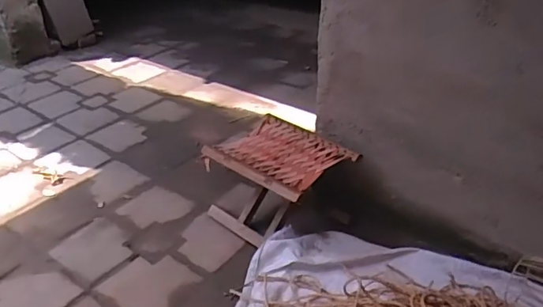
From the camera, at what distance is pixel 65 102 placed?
2065 millimetres

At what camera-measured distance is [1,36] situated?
91.53 inches

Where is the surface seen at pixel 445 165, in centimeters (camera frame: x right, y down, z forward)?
(43.6, 3.1, 122.7)

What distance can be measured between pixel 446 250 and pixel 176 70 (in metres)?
1.552

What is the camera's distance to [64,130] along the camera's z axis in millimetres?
1833

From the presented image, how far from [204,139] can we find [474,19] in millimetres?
1038

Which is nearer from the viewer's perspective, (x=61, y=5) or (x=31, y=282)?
(x=31, y=282)

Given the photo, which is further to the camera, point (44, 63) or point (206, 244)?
point (44, 63)

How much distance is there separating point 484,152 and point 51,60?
2139 millimetres

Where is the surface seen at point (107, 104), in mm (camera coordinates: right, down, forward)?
(-681, -202, 2038)

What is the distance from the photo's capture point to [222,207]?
141.1cm

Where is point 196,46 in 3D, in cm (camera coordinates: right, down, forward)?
(-39.5, -56.1, 257.2)

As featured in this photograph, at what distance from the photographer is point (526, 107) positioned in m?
1.013

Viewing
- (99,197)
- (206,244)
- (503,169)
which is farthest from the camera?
(99,197)

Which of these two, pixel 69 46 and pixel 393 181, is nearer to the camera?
pixel 393 181

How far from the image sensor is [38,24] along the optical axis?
2.404m

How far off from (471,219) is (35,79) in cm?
196.1

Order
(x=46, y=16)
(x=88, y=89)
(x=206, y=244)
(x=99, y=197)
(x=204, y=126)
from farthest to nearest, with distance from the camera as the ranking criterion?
1. (x=46, y=16)
2. (x=88, y=89)
3. (x=204, y=126)
4. (x=99, y=197)
5. (x=206, y=244)

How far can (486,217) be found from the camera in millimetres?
1224

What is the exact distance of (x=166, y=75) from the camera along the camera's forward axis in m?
2.305

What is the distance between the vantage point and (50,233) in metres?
1.356

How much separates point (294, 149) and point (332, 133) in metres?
0.128

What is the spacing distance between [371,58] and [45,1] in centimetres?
190.8
